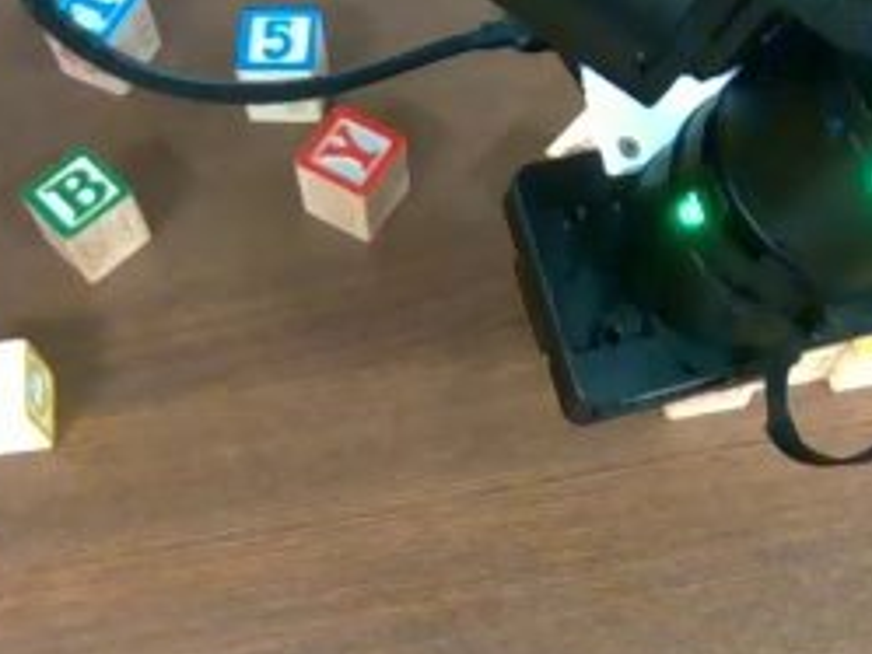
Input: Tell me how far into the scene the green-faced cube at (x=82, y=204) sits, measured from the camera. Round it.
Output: About 40 cm
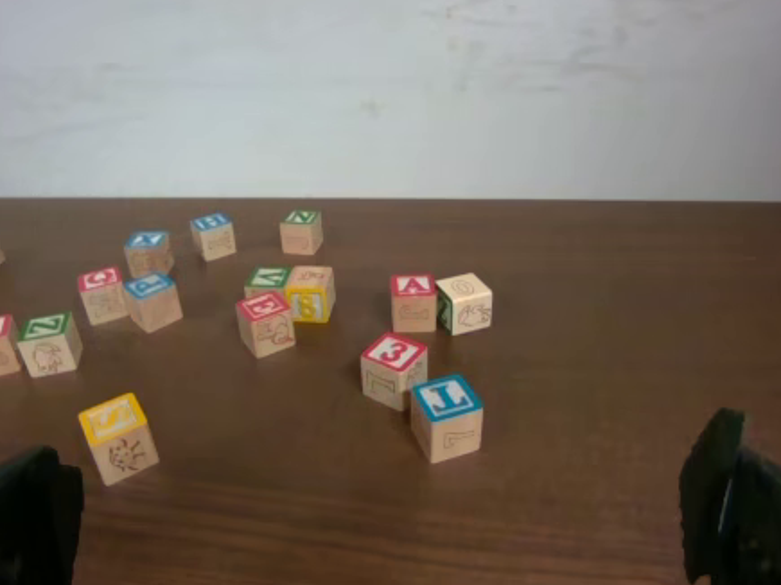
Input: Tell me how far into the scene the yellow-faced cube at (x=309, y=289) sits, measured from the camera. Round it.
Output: About 42 cm
